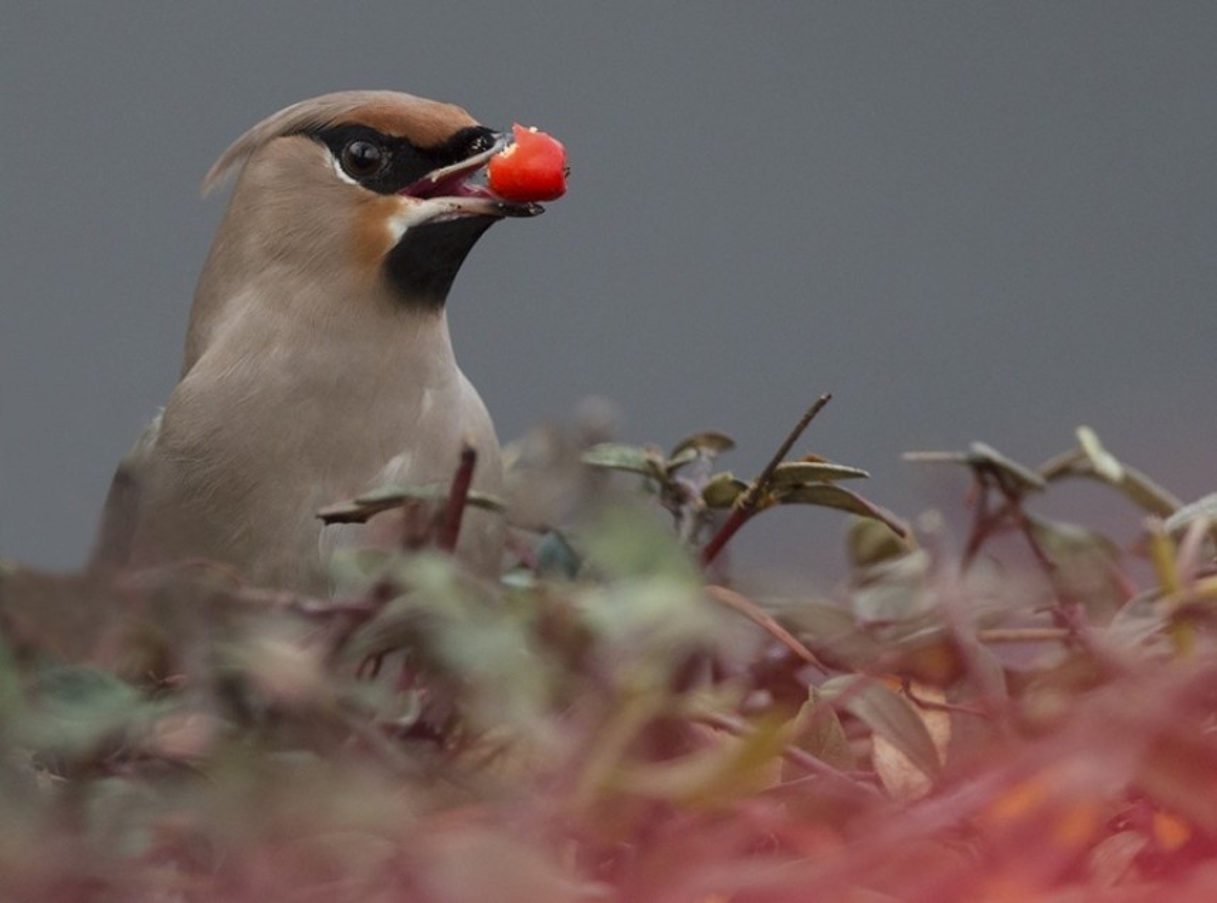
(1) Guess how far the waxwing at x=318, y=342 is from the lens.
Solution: Approximately 0.404 metres.
